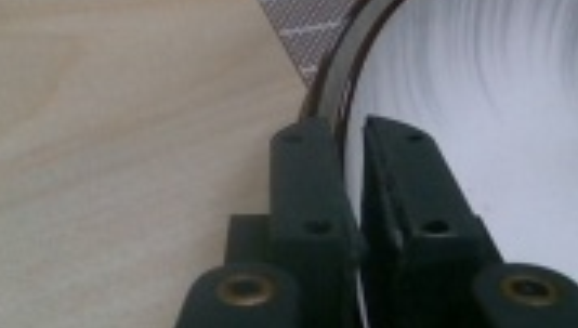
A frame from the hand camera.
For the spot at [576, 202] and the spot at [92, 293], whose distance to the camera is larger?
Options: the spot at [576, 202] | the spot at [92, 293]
the spot at [576, 202]

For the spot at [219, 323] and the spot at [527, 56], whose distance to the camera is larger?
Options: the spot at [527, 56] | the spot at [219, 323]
the spot at [527, 56]

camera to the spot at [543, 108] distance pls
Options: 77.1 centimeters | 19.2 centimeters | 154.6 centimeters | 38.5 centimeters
19.2 centimeters

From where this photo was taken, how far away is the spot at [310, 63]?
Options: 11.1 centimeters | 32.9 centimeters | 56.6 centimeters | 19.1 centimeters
19.1 centimeters

